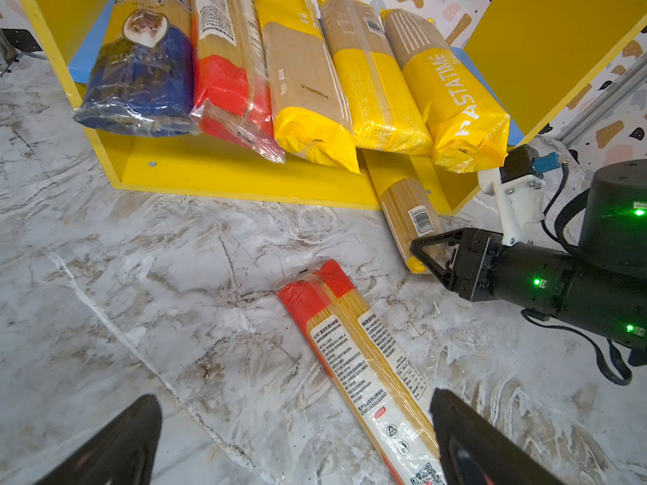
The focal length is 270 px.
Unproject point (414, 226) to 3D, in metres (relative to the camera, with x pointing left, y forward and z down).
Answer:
(-0.118, 0.376, -0.018)

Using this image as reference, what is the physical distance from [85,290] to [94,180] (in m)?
0.147

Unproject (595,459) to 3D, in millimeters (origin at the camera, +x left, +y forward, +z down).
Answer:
(-304, 325, 228)

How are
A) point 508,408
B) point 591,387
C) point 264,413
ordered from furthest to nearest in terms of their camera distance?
1. point 591,387
2. point 508,408
3. point 264,413

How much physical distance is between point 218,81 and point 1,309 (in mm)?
293

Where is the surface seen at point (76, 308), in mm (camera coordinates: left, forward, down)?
(252, 251, 63)

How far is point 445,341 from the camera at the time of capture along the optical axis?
34.9 centimetres

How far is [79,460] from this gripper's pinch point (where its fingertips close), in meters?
0.059

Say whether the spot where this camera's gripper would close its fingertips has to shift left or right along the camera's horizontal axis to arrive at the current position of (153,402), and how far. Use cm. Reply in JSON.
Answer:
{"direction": "left", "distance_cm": 4.6}

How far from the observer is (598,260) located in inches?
8.50

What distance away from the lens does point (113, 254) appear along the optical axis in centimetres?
28.9

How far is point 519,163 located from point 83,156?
51.7 centimetres

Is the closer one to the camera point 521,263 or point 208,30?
point 208,30

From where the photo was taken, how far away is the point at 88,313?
0.251m

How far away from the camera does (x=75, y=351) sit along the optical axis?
23.2cm

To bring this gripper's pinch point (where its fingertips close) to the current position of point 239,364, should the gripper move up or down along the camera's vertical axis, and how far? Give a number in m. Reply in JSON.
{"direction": "down", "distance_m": 0.063}

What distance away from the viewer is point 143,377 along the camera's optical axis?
238 millimetres

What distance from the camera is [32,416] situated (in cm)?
20.1

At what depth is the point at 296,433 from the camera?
0.252 metres

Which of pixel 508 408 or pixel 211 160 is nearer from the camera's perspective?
pixel 508 408

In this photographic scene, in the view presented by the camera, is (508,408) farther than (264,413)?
Yes

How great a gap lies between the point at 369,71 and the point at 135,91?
0.220m

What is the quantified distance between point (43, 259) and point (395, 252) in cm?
42.7

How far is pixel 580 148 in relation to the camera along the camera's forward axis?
0.749 m

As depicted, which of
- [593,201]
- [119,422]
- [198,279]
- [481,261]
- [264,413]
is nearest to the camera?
[119,422]

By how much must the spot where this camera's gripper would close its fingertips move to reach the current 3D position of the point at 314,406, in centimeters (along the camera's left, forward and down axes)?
(0.0, 17.8, 10.1)

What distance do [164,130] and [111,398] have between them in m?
0.226
